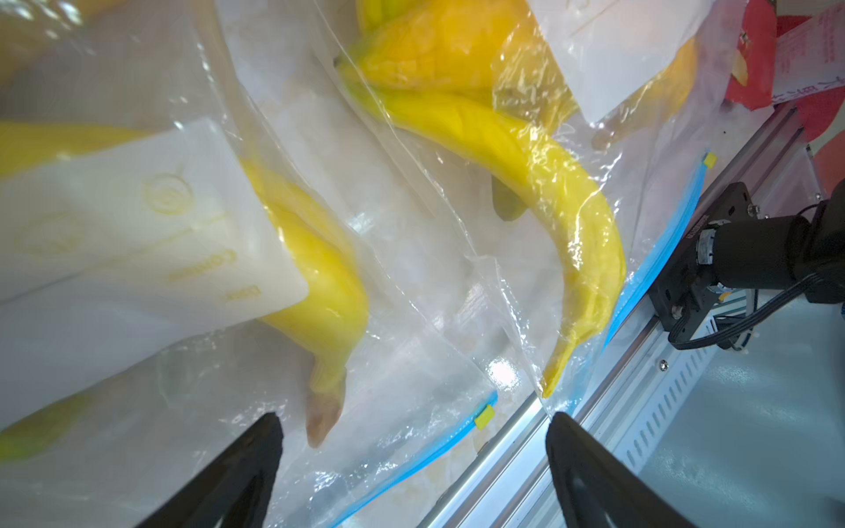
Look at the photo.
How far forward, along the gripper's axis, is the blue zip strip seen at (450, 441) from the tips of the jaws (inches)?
2.3
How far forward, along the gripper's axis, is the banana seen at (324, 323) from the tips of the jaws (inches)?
0.8
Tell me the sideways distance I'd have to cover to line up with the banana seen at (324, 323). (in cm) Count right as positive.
-3.2
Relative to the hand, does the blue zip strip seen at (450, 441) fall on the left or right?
right
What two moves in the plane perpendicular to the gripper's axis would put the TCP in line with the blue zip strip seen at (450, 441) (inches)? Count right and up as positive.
0.9, -3.9
